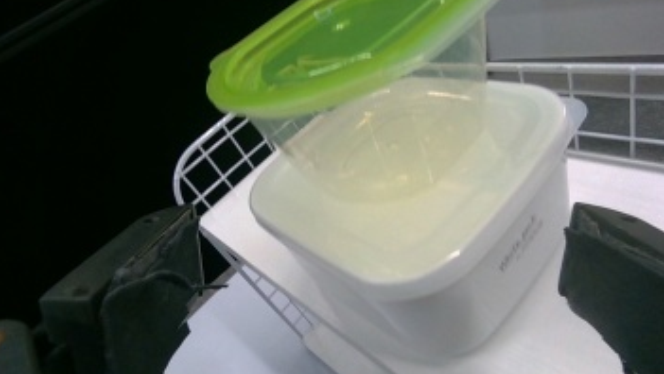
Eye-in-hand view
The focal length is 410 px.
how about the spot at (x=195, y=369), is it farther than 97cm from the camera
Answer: No.
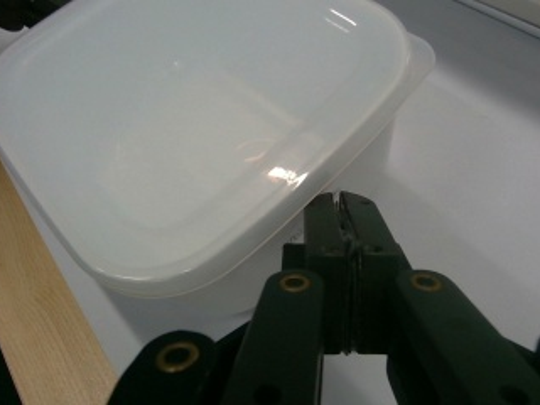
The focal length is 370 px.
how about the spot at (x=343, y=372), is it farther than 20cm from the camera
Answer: No.
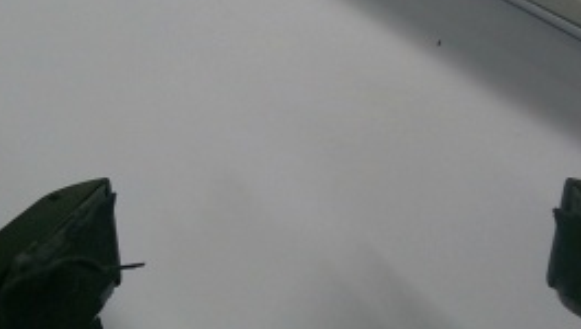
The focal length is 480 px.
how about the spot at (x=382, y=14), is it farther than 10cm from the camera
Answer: Yes.
